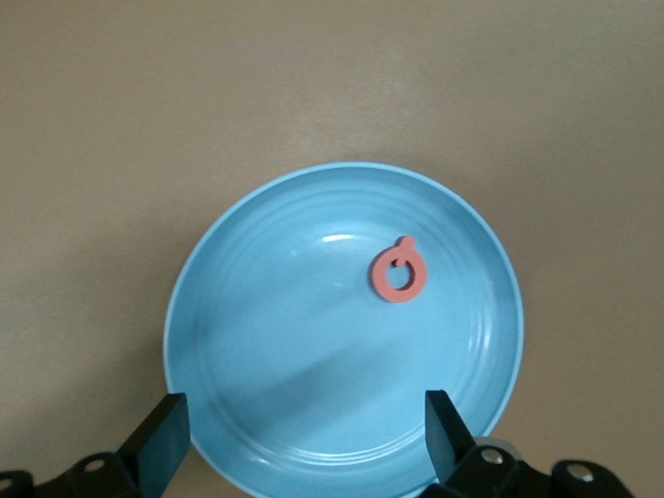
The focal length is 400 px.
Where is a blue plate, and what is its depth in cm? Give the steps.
Pixel: (260, 414)
Endpoints: (164, 330), (523, 330)
Span in pixels = 523 - 164 = 359 px
Actual span ≈ 19.5 cm
Distance = focal length × actual span / span in pixels = 400 × 19.5 / 359 = 21.7 cm
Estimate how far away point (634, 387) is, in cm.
27.4
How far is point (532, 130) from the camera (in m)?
0.25
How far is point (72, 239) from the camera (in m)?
0.22
